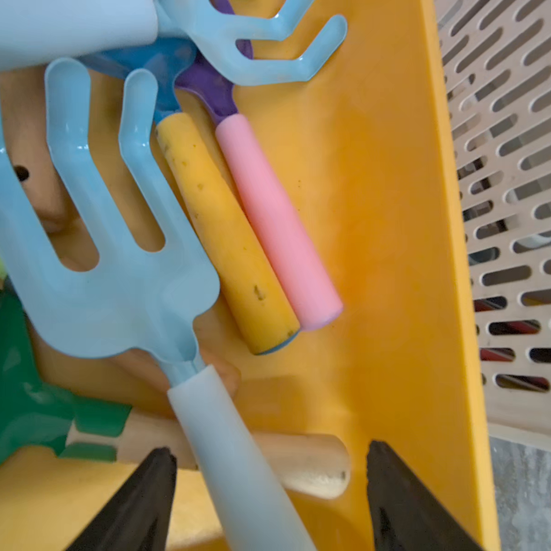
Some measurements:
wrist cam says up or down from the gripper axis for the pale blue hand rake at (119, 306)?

Up.

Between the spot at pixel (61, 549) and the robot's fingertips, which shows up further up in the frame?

The robot's fingertips.

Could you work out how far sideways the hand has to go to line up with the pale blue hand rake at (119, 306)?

0.049 m to the left.

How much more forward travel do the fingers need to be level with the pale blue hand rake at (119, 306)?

0.025 m.

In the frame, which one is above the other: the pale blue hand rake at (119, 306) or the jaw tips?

The pale blue hand rake at (119, 306).

